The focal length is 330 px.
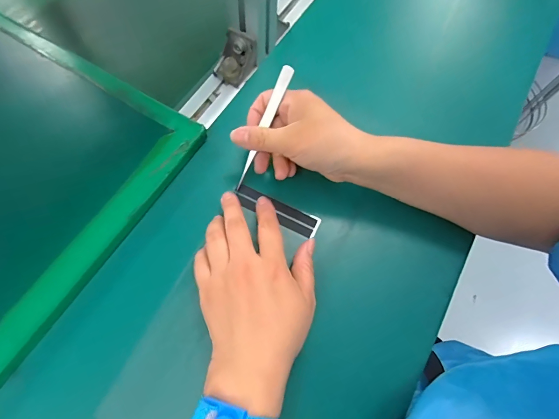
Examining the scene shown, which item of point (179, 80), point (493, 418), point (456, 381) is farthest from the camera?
point (179, 80)

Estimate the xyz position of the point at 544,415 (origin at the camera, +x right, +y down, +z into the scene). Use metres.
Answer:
(0.150, 0.117, 0.188)

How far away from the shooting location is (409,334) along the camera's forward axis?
12.09 inches

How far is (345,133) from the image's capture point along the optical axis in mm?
290

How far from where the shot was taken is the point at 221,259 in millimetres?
272

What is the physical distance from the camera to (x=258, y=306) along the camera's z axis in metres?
0.249

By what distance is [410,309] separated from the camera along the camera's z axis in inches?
12.40

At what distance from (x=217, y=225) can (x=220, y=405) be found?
0.140 m

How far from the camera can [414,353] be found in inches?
11.85

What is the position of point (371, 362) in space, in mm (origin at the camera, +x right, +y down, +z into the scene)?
(85, 142, 308)

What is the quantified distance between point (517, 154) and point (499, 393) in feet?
0.627

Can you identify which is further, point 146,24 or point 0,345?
point 146,24

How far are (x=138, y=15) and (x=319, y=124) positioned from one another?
0.447 metres

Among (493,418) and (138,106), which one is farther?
(138,106)

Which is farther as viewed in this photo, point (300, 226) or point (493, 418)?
point (300, 226)

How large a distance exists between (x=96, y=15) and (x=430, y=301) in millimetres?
618

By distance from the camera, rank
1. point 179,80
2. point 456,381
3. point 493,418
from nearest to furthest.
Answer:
point 493,418, point 456,381, point 179,80

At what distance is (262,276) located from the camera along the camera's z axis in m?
0.258

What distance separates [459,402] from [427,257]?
0.133m

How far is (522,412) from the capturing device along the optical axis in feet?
0.649

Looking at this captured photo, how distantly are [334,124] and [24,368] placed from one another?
33.1 centimetres

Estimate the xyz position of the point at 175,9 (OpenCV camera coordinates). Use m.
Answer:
(-0.176, -0.339, 0.561)

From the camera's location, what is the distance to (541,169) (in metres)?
0.278
